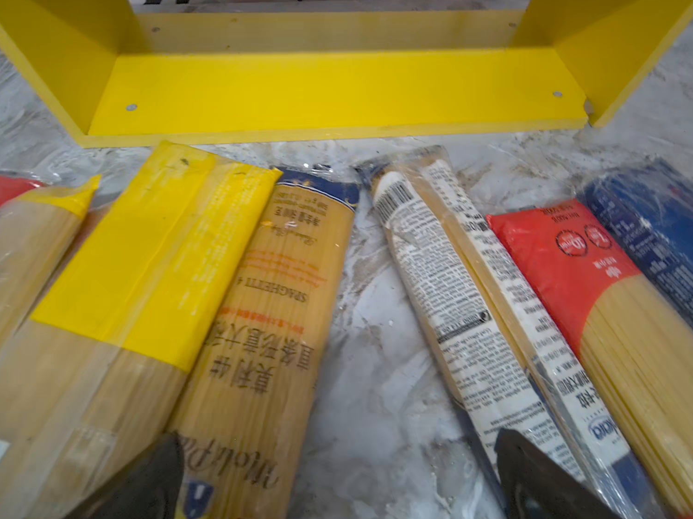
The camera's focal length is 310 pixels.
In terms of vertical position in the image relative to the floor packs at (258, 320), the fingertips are further down.
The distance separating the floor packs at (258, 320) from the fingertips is 10.6 cm.
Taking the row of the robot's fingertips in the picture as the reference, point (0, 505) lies below it.
